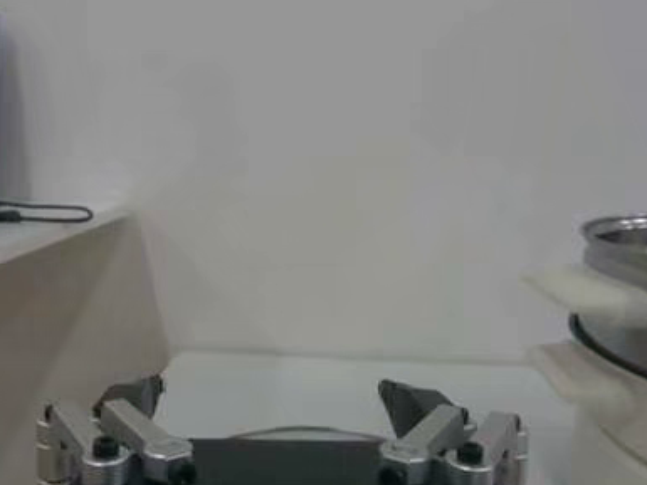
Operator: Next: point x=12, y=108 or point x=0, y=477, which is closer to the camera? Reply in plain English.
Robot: I'd say point x=12, y=108.
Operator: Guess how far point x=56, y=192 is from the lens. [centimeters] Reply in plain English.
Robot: Approximately 72.2 cm.
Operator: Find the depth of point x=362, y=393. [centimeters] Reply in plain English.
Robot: The depth is 63.0 cm.
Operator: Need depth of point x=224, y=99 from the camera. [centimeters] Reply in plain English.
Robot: It's 69.1 cm away.
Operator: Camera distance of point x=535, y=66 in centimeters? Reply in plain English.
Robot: 66.7 cm, roughly.
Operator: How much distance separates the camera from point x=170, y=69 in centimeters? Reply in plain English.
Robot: That's 68.7 cm.
